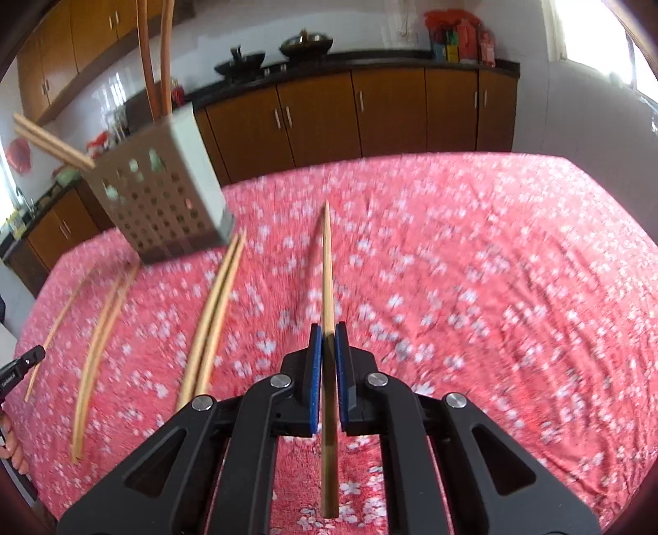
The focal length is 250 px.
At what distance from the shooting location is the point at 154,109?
13.3cm

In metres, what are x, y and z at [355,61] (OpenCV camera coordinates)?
(0.149, -1.137, 1.054)

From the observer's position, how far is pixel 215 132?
1.095m

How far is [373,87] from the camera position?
3.453ft

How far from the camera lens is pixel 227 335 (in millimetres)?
171

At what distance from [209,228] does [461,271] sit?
0.765ft

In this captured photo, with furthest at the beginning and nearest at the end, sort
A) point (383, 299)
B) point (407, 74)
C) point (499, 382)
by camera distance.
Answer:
point (407, 74) > point (383, 299) > point (499, 382)

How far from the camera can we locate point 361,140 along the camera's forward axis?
126.5 centimetres

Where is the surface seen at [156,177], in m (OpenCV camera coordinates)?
(-0.156, -0.081, 0.181)

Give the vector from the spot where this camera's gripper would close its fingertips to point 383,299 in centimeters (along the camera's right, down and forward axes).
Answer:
(3.8, -1.4, 4.5)

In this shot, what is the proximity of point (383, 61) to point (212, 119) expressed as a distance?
0.927m

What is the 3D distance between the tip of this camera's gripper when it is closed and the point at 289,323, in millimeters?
52

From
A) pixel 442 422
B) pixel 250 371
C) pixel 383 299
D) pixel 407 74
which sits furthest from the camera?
pixel 407 74

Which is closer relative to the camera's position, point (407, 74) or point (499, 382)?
point (499, 382)

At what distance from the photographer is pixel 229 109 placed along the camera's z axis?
1.026 metres

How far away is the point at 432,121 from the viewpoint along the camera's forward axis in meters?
1.206

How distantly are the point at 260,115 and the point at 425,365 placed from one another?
52.01 inches

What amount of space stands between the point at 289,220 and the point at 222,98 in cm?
117.2

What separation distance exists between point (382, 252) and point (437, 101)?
1.418 m

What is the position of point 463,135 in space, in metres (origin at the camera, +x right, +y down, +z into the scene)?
(0.844, -0.825, 1.272)

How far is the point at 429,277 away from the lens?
0.594 feet

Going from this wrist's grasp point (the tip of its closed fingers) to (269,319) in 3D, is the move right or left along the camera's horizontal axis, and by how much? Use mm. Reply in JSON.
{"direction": "left", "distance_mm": 43}

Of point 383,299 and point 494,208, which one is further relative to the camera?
point 494,208

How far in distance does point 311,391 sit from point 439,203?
0.796 feet

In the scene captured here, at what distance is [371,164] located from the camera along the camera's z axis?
1.089ft

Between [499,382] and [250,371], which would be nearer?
[499,382]

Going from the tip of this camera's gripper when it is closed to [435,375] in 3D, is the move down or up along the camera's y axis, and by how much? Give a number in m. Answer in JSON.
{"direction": "down", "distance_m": 0.027}
